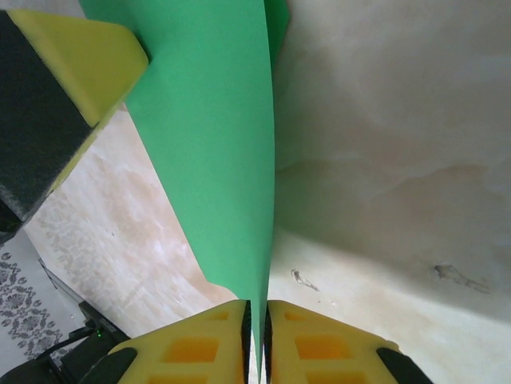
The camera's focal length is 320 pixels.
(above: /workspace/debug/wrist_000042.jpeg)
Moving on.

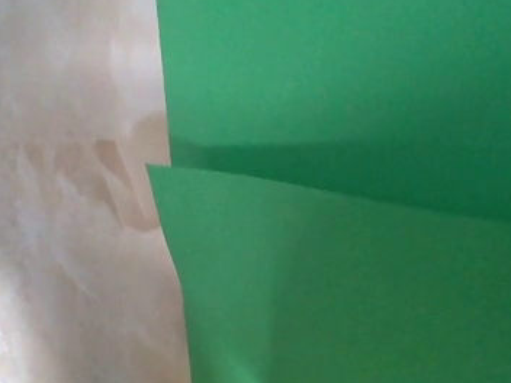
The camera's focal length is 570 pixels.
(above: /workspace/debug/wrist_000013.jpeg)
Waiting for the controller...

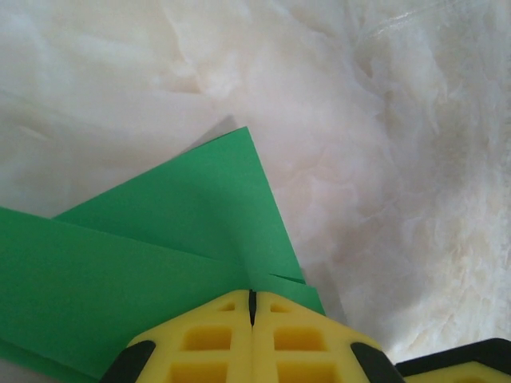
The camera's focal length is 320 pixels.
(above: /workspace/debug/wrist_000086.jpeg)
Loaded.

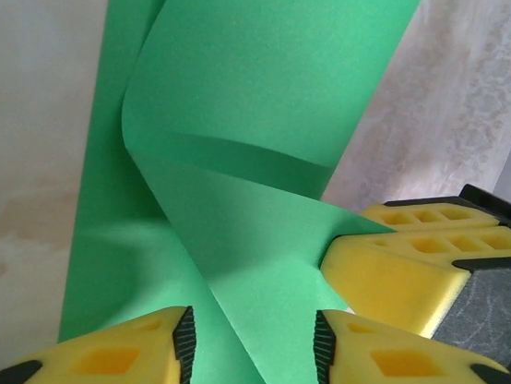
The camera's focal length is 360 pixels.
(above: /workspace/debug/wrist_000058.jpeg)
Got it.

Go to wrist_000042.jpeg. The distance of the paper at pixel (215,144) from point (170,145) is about 3 centimetres.
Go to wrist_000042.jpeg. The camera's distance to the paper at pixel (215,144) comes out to 11 centimetres.
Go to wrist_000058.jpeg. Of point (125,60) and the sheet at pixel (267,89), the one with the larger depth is the sheet at pixel (267,89).
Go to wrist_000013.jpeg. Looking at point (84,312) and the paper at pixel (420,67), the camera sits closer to the paper at pixel (420,67).
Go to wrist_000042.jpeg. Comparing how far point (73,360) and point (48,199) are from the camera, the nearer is point (48,199).
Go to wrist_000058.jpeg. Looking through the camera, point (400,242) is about 12 centimetres away.
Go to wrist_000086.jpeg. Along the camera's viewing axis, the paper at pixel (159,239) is 8 centimetres out.
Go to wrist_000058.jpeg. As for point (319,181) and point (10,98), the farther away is point (319,181).
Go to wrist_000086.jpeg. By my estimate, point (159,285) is 8 centimetres from the camera.
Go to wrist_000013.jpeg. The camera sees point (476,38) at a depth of 7 centimetres.
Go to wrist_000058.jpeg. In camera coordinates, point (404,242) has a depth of 12 centimetres.
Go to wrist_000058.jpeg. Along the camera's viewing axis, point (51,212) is 7 centimetres out.
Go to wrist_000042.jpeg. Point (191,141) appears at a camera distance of 12 centimetres.
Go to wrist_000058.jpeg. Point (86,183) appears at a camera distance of 8 centimetres.
